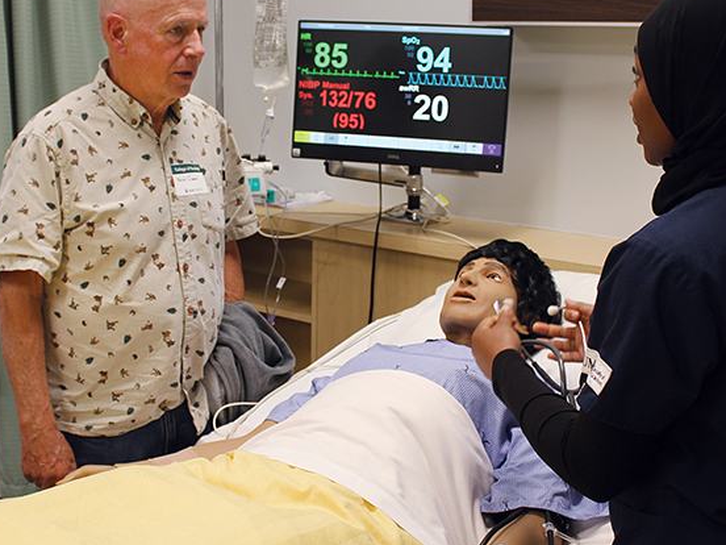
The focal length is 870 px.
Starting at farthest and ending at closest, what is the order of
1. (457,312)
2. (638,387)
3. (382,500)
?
(457,312)
(382,500)
(638,387)

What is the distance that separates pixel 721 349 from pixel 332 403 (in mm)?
838

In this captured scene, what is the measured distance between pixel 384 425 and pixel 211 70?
237 cm

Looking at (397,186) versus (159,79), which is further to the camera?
(397,186)

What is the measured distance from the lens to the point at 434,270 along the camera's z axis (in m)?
2.57

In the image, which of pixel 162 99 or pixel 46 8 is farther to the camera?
pixel 46 8

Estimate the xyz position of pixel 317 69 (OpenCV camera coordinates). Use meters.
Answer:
(-0.14, -0.63, 2.70)

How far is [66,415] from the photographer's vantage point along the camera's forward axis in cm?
190

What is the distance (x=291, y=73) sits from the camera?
10.7 ft

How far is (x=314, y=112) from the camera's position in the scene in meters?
2.72

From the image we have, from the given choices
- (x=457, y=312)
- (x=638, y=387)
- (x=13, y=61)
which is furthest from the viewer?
(x=13, y=61)

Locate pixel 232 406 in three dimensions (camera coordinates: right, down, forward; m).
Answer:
(-0.31, 0.32, 2.07)

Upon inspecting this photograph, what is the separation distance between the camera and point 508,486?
5.12 feet

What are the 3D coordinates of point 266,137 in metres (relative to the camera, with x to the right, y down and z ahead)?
(-0.35, -0.49, 3.13)

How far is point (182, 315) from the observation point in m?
1.94

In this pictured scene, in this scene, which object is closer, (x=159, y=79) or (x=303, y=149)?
(x=159, y=79)

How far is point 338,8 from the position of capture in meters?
3.12

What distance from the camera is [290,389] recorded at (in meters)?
2.05

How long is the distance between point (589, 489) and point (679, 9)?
574mm

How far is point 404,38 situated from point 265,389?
3.70 ft

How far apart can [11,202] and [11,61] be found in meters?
0.98

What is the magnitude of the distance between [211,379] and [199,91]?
6.15ft

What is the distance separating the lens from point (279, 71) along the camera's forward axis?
2.85 m
